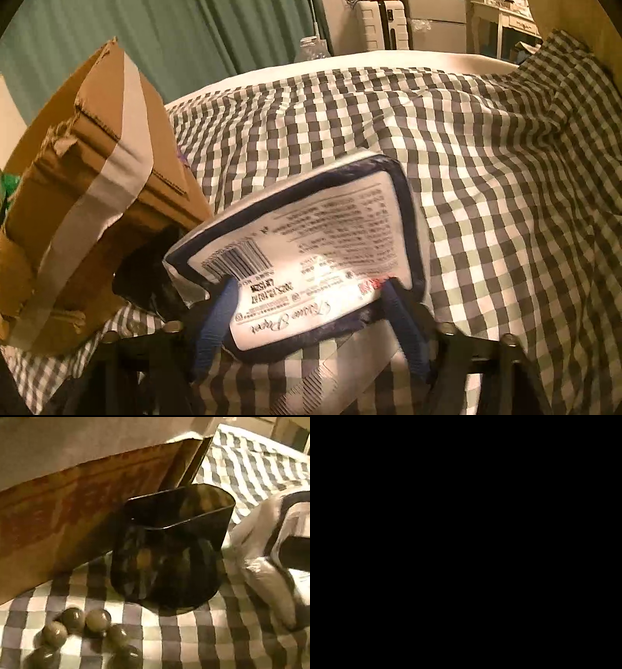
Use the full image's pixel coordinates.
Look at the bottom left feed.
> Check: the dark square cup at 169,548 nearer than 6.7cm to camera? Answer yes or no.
No.
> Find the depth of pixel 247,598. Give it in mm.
I'd say 171mm.
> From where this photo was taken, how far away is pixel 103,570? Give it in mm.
Its depth is about 166mm.
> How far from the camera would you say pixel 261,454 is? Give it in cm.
34.0cm or so.
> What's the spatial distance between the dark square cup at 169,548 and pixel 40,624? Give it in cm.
Straight line: 7.4cm.
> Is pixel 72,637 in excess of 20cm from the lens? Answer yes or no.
No.
